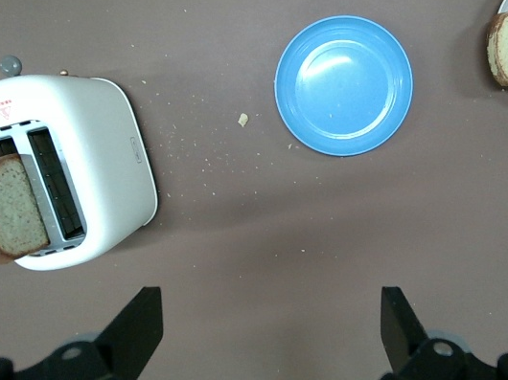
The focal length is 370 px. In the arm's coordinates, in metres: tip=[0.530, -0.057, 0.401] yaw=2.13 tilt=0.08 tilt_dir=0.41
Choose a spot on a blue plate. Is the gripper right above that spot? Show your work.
Blue plate: pixel (343, 83)
Spot straight below the gripper: (292, 151)
Offset right in the picture ≈ 0.077 m
Offset up in the picture ≈ 0.100 m
Picture right, in the arm's axes = (cos(yaw), sin(yaw)) = (cos(2.13), sin(2.13)) = (-0.531, 0.848)
Picture up, in the arm's axes = (-sin(yaw), cos(yaw)) = (-0.848, -0.531)
Move = offset right × picture right + offset up × picture up = 0.077 × (-0.531, 0.848) + 0.100 × (-0.848, -0.531) = (-0.126, 0.012) m
New position = tip + move = (0.530, -0.057) + (-0.126, 0.012) = (0.404, -0.045) m
Distance to move = √((-0.126)² + 0.012²) = 0.127 m
Lined up (within 0.02 m)? 0.127 ≥ 0.02, so no
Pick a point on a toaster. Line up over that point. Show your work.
Toaster: pixel (70, 126)
Spot straight below the gripper: (292, 151)
Offset right in the picture ≈ -0.238 m
Offset up in the picture ≈ 0.057 m
Picture right, in the arm's axes = (cos(yaw), sin(yaw)) = (cos(2.13), sin(2.13)) = (-0.531, 0.848)
Picture up, in the arm's axes = (-sin(yaw), cos(yaw)) = (-0.848, -0.531)
Move = offset right × picture right + offset up × picture up = -0.238 × (-0.531, 0.848) + 0.057 × (-0.848, -0.531) = (0.078, -0.232) m
New position = tip + move = (0.530, -0.057) + (0.078, -0.232) = (0.608, -0.289) m
Distance to move = √(0.078² + (-0.232)²) = 0.245 m
Lined up before the move (within 0.02 m)? 0.245 ≥ 0.02, so no
